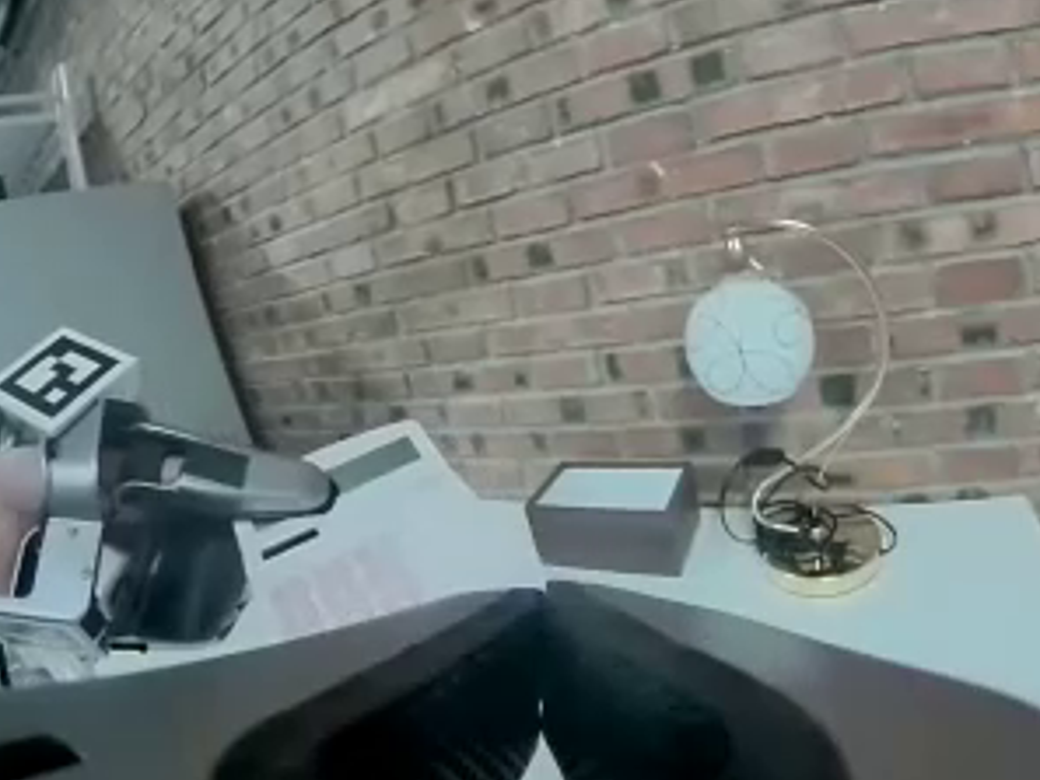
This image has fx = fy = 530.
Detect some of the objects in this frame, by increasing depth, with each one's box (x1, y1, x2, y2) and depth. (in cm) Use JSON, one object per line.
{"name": "white paper", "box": [238, 462, 546, 640], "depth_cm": 25.5}
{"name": "gray box", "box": [525, 462, 700, 577], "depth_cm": 62.3}
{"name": "white paper", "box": [539, 465, 683, 511], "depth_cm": 71.3}

